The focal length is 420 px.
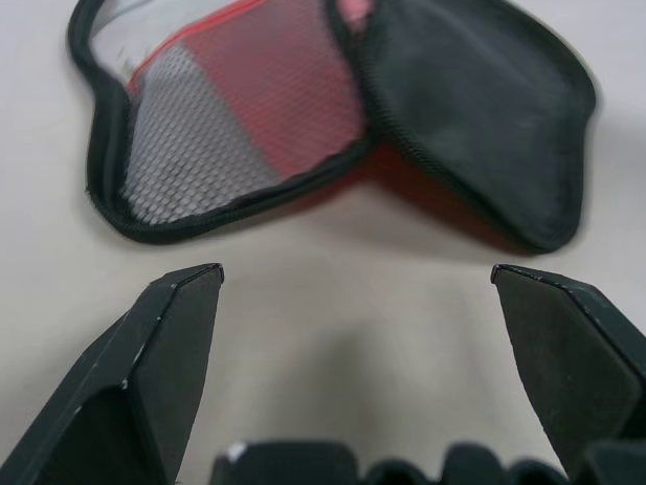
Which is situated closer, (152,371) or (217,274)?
(152,371)

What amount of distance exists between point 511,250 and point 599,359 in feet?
0.299

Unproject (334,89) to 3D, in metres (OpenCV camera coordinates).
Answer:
(0.004, -0.055, 0.149)

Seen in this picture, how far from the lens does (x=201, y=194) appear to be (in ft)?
0.478

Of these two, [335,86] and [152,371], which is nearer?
[152,371]

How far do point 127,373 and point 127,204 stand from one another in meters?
0.103

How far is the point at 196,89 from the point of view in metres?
0.168

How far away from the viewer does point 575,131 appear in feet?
0.592

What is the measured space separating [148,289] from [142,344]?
0.016m

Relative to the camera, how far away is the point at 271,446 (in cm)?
5.3

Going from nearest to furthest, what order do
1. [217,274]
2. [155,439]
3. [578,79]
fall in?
[155,439], [217,274], [578,79]

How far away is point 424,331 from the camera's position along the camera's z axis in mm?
125

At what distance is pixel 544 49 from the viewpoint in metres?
0.206

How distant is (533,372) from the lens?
0.085 metres

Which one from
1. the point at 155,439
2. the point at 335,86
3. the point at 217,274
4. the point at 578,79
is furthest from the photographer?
the point at 578,79

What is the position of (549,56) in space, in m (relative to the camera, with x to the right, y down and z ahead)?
(0.113, -0.094, 0.205)

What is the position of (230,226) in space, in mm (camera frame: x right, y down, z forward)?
(-32, -5, 145)

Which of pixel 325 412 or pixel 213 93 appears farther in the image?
pixel 213 93

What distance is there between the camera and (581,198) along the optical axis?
0.531ft

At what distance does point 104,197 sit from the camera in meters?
0.148

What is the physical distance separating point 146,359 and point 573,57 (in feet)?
0.774
